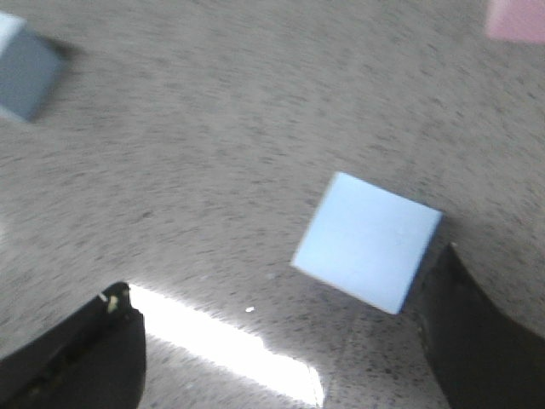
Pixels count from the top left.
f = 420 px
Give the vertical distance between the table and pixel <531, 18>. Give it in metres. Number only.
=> 0.026
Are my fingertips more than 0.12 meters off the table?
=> yes
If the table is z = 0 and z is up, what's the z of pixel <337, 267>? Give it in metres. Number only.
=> 0.058
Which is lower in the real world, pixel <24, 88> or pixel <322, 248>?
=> pixel <24, 88>
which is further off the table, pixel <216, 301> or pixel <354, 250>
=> pixel <354, 250>
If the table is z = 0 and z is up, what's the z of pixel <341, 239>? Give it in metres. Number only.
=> 0.058
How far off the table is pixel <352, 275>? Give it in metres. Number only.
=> 0.058
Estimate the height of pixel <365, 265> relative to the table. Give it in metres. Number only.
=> 0.058
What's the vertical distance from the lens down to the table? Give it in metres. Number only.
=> 0.290
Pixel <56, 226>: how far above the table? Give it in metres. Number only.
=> 0.000
